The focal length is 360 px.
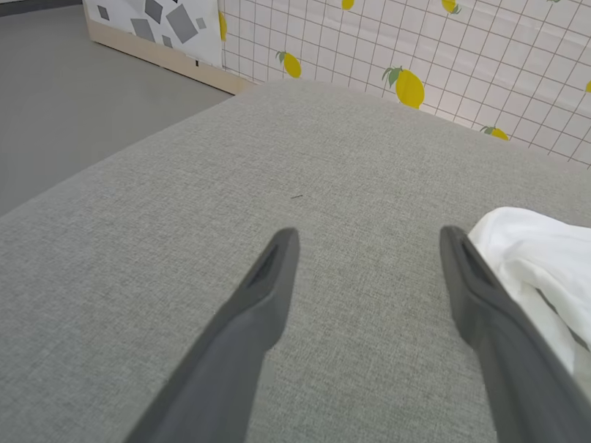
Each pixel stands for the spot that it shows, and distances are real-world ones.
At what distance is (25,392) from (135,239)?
0.090 metres

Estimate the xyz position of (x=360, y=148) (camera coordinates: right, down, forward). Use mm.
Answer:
(58, -66, 313)

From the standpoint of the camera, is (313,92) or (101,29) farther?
(101,29)

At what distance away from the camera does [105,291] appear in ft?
0.660

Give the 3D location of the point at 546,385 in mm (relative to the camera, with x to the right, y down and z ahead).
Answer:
(43, 28, 55)

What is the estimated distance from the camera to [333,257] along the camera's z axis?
21.8 cm

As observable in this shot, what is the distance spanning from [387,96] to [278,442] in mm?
901

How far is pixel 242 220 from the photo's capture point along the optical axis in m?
0.242

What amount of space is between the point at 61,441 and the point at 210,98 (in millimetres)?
1081

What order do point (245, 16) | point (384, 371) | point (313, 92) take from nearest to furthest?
point (384, 371) < point (313, 92) < point (245, 16)

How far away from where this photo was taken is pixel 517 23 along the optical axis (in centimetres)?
67.5

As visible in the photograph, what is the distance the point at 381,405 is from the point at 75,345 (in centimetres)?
14.2

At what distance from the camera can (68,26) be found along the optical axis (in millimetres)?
1447

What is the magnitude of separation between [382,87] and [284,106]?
61.0cm

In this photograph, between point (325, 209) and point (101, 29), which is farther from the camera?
point (101, 29)

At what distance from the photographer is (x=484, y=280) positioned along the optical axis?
0.081 meters

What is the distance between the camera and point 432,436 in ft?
0.488

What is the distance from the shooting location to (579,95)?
684 mm

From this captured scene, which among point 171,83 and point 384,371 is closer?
point 384,371

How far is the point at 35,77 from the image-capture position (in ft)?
3.710

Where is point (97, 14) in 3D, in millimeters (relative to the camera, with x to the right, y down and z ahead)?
(-637, -674, 1235)

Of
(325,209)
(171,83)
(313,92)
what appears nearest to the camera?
(325,209)

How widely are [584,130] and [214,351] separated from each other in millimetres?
962
